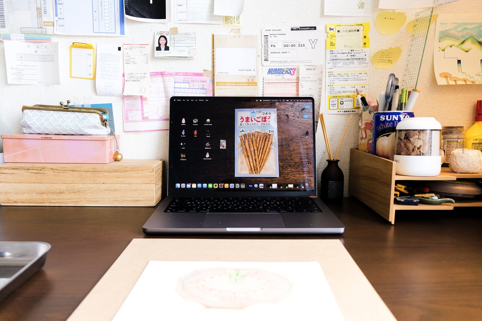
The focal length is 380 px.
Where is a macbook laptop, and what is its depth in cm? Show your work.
Location: (242, 168)
Edge pixels: (168, 166), (314, 171)
Apparent size = sqrt((314 - 168)**2 + (171 - 166)**2) = 146 px
True size ~ 30.4 cm
Depth = focal length * true size / apparent size = 380 * 30.4 / 146 = 79.1 cm
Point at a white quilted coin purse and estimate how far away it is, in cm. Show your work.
Location: (64, 120)
Edge pixels: (21, 118), (106, 121)
Apparent size = sqrt((106 - 21)**2 + (121 - 118)**2) = 85 px
True size ~ 17.5 cm
Depth = focal length * true size / apparent size = 380 * 17.5 / 85 = 78.2 cm
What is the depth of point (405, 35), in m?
0.844
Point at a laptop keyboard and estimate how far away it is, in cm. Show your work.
Location: (242, 204)
Edge pixels: (164, 210), (316, 206)
Apparent size = sqrt((316 - 164)**2 + (210 - 206)**2) = 152 px
True size ~ 28.8 cm
Depth = focal length * true size / apparent size = 380 * 28.8 / 152 = 72.0 cm
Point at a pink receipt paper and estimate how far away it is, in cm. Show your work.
Location: (160, 99)
Edge pixels: (124, 122), (201, 75)
Apparent size = sqrt((201 - 124)**2 + (122 - 75)**2) = 90 px
True size ~ 20.6 cm
Depth = focal length * true size / apparent size = 380 * 20.6 / 90 = 87.0 cm
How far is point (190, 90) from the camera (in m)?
0.855
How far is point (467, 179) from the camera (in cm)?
72.5
